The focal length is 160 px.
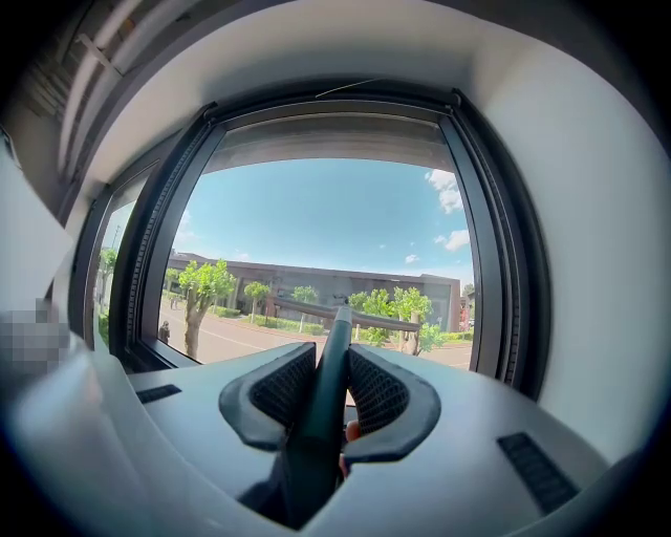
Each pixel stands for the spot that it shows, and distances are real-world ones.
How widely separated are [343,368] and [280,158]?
452 millimetres

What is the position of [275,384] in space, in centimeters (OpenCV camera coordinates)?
(-2.7, 5.6, 6.2)

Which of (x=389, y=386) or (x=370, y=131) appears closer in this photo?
(x=389, y=386)

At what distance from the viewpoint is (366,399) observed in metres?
0.074

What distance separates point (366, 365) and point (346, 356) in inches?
0.97

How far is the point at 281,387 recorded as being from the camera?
66 millimetres

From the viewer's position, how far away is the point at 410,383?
2.13 inches

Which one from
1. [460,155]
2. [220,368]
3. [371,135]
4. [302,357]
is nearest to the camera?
[220,368]

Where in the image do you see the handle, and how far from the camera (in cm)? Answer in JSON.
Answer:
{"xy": [329, 366], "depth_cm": 9.5}

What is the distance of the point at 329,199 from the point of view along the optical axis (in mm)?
313

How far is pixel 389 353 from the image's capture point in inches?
3.45

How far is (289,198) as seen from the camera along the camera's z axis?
1.054ft

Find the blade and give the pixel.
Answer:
(347,314)

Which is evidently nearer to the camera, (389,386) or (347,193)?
(389,386)

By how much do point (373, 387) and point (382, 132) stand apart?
1.813 ft

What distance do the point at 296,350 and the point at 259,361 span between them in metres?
0.025

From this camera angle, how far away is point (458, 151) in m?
0.291

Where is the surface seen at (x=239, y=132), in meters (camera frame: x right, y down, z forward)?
(-0.336, -0.484, 0.423)

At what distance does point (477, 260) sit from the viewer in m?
0.257
